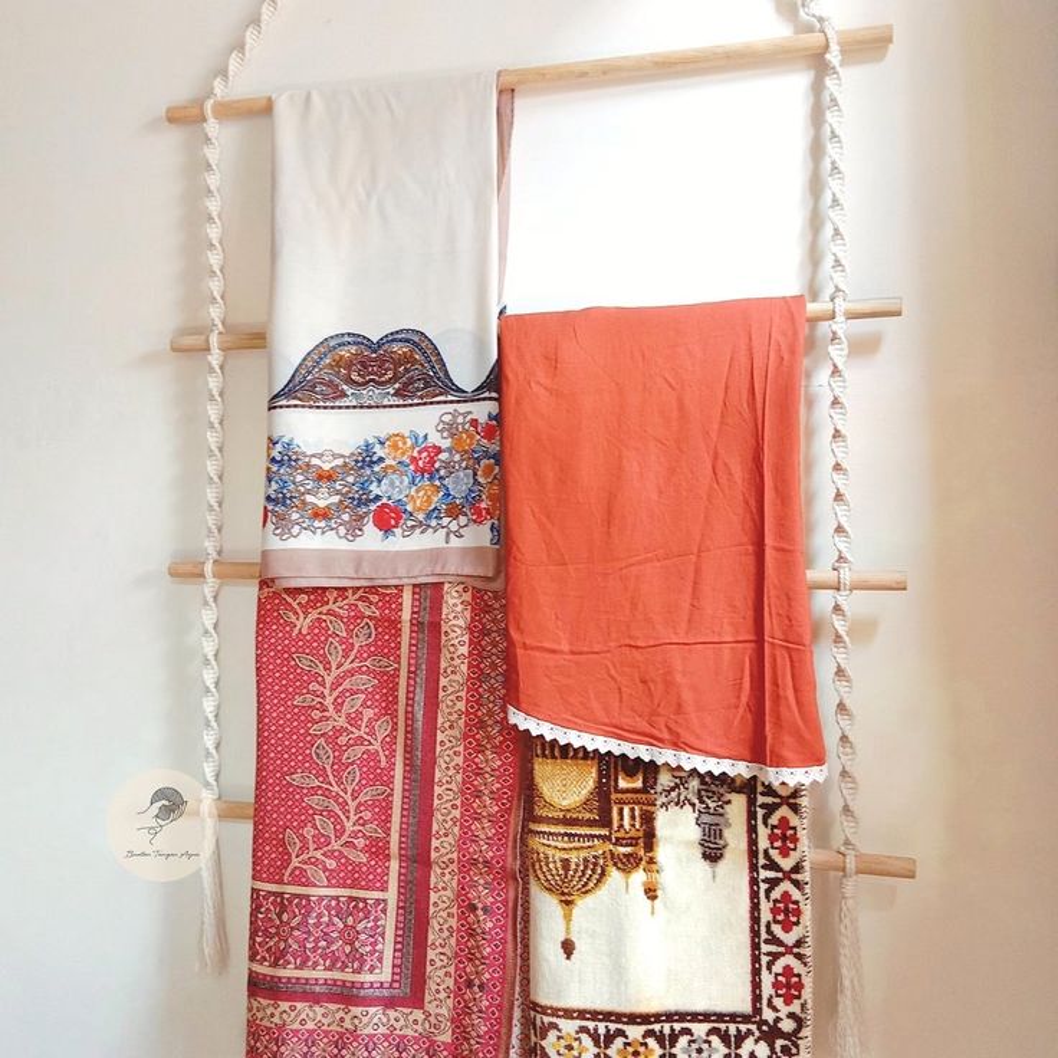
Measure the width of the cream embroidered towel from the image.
roughly 0.9 feet
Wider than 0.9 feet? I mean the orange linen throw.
yes
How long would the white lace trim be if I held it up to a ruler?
roughly 1.2 feet
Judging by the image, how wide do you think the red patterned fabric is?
roughly 1.0 feet
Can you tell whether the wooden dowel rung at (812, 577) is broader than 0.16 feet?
no
